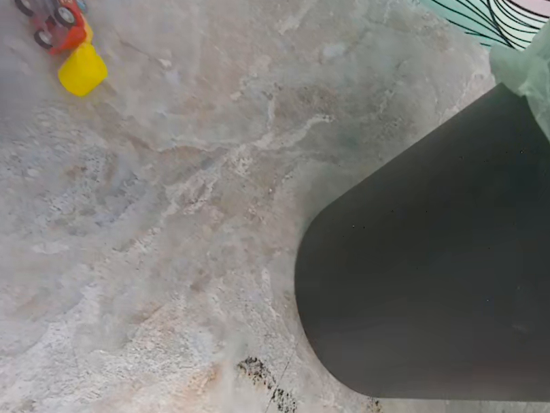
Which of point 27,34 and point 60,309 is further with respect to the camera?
point 27,34

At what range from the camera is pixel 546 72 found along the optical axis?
0.555ft

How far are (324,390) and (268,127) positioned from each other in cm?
21.1

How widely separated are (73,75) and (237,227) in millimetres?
134

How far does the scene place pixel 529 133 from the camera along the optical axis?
0.18 m

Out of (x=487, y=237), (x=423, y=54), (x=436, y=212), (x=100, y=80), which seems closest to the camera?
(x=487, y=237)

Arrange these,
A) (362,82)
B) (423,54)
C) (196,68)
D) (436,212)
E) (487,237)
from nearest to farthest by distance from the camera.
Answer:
(487,237) < (436,212) < (196,68) < (362,82) < (423,54)

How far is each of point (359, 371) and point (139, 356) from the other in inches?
6.04

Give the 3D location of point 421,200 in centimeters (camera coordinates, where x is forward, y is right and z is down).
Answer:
(25.1, 8.3, -0.3)

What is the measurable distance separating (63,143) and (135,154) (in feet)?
0.14

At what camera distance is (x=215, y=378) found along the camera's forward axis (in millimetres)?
327

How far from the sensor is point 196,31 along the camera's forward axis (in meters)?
0.41

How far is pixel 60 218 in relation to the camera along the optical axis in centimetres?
31.9

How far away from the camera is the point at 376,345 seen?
0.993 ft

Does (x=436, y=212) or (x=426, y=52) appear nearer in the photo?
(x=436, y=212)

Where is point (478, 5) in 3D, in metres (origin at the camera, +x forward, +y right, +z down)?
(0.590, 0.266, -0.243)

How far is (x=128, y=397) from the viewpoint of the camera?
0.989ft

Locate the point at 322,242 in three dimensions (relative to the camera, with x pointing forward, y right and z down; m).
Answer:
(0.354, 0.038, 0.027)

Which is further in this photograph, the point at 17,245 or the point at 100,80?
the point at 100,80

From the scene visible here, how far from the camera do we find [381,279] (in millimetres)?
284

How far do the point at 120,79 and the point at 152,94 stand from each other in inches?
0.82

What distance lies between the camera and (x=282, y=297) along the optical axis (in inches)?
14.45

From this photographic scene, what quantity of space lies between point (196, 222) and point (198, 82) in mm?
106
